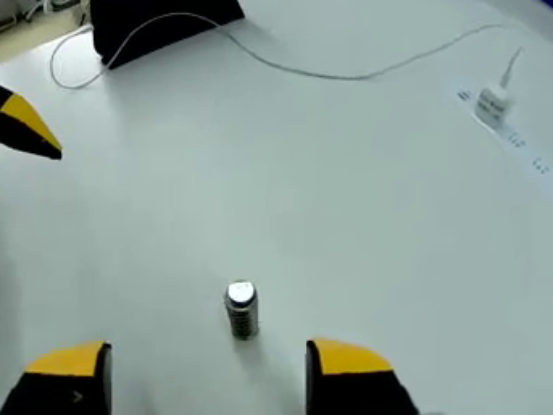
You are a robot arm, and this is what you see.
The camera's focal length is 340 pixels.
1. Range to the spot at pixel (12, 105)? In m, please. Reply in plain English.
The range from the camera to the spot at pixel (12, 105) is 0.144 metres.
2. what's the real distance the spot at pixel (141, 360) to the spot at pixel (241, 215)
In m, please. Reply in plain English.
Taking depth into account, the spot at pixel (141, 360) and the spot at pixel (241, 215) are 0.122 metres apart.
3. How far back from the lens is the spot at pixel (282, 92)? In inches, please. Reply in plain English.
Looking through the camera, the spot at pixel (282, 92) is about 13.4 inches away.
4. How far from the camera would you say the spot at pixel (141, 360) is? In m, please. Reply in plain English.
The spot at pixel (141, 360) has a depth from the camera of 0.176 metres.
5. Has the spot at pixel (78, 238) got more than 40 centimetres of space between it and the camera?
Nope.
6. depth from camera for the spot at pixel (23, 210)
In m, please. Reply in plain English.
The camera sees the spot at pixel (23, 210) at a depth of 0.237 metres.
